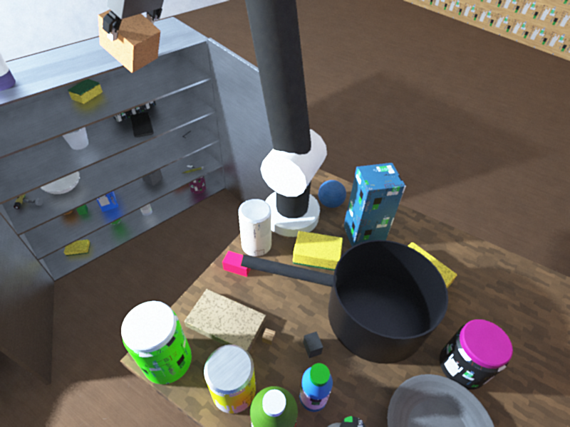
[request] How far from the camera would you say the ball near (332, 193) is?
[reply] 90cm
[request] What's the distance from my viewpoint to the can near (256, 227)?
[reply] 76cm
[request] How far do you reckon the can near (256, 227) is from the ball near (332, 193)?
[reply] 23cm
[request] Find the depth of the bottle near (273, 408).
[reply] 50cm
